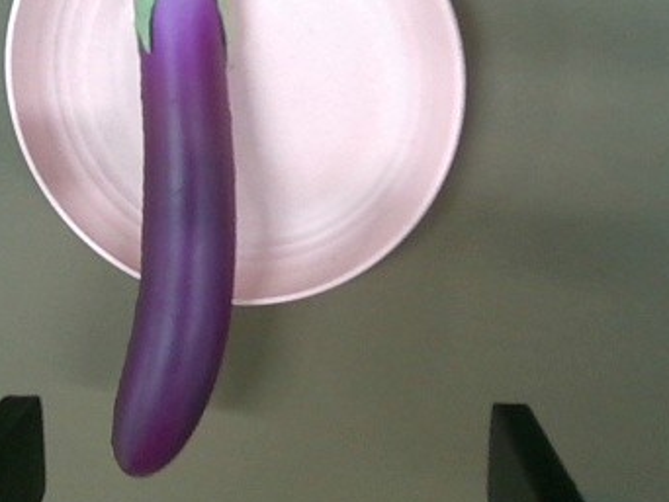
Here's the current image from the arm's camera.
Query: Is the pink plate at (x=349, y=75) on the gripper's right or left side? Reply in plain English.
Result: From what I can see, right.
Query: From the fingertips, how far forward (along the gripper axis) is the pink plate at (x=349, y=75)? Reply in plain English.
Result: About 18 centimetres, forward only.
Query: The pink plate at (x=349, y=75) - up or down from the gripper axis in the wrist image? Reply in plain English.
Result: That's a move up.
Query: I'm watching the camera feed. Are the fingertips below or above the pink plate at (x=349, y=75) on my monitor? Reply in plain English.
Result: The fingertips appear below the pink plate at (x=349, y=75) in the shot.
